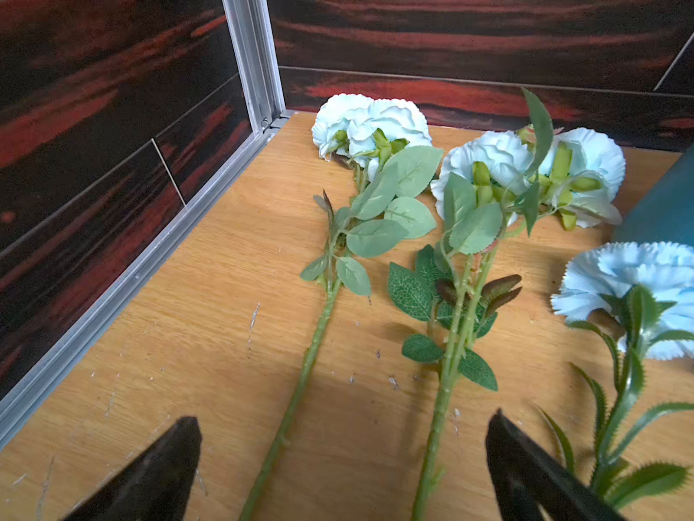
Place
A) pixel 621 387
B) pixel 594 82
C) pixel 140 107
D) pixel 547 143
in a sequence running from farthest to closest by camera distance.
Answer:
pixel 594 82, pixel 140 107, pixel 547 143, pixel 621 387

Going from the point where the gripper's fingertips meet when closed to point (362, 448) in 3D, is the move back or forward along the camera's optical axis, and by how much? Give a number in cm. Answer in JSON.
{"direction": "forward", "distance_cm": 5.7}

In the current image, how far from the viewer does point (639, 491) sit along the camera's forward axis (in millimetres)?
126

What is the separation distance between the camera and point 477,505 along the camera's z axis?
0.137 m

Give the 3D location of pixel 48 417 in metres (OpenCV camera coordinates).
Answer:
(-0.179, 0.088, 0.167)

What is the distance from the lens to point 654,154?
313 millimetres

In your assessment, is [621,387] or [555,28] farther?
[555,28]

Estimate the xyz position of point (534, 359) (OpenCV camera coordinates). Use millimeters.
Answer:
(112, 56, 179)

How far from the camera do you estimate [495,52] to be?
320 mm

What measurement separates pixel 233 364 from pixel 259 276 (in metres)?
0.067

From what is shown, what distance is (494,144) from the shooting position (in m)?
0.209

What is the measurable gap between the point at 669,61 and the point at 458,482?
39.7 cm

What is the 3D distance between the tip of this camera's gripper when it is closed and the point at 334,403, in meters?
0.075

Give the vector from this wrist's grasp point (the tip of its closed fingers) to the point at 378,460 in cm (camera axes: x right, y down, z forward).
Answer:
(1.9, 4.4, 5.3)

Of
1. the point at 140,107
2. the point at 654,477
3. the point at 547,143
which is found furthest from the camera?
the point at 140,107

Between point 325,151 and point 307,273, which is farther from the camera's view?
point 325,151

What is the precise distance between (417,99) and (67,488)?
44.4 cm

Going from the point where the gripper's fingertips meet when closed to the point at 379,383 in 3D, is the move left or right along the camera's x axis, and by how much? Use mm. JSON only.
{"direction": "right", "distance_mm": 23}

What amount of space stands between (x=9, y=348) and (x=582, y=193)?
448mm

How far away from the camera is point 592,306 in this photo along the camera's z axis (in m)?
0.181

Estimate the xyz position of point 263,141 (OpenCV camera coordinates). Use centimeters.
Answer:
(-11.1, -14.7, 38.5)

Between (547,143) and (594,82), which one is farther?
(594,82)

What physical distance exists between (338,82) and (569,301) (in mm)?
349

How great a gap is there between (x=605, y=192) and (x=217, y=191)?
14.55 inches

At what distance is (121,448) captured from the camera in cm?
15.4

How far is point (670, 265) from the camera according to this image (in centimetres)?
15.1

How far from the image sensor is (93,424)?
0.534ft
